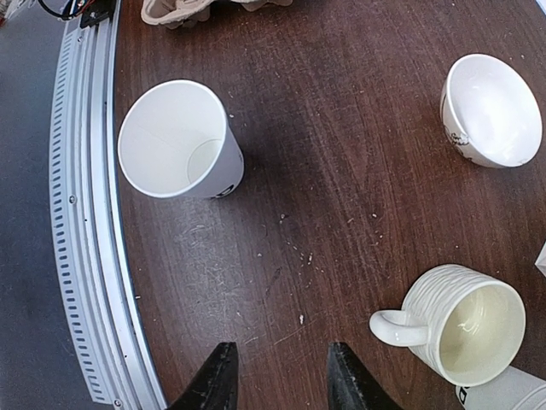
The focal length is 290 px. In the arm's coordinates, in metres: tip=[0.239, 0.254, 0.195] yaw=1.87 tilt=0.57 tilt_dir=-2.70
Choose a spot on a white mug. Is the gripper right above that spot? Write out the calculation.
White mug: pixel (459, 319)
Spot straight below the gripper: (300, 286)
Error right in the picture ≈ 0.167 m
Error up in the picture ≈ -0.047 m
Picture right, in the arm's axes = (cos(yaw), sin(yaw)) = (cos(1.87), sin(1.87)) = (-0.295, 0.956)
Picture up, in the arm's axes = (-sin(yaw), cos(yaw)) = (-0.956, -0.295)
Move = error right × picture right + error up × picture up = 0.167 × (-0.295, 0.956) + (-0.047) × (-0.956, -0.295) = (-0.004, 0.174) m
New position = tip + move = (0.239, 0.254) + (-0.004, 0.174) = (0.235, 0.428) m
Length of the move = √((-0.004)² + 0.174²) = 0.174 m
Lined up (within 0.02 m)? 0.174 ≥ 0.02, so no
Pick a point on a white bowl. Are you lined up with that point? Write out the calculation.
White bowl: pixel (490, 113)
Spot straight below the gripper: (300, 286)
Error right in the picture ≈ 0.222 m
Error up in the picture ≈ 0.170 m
Picture right, in the arm's axes = (cos(yaw), sin(yaw)) = (cos(1.87), sin(1.87)) = (-0.295, 0.956)
Picture up, in the arm's axes = (-sin(yaw), cos(yaw)) = (-0.956, -0.295)
Move = error right × picture right + error up × picture up = 0.222 × (-0.295, 0.956) + 0.170 × (-0.956, -0.295) = (-0.228, 0.162) m
New position = tip + move = (0.239, 0.254) + (-0.228, 0.162) = (0.011, 0.416) m
Length of the move = √((-0.228)² + 0.162²) = 0.280 m
Lined up (within 0.02 m)? 0.280 ≥ 0.02, so no
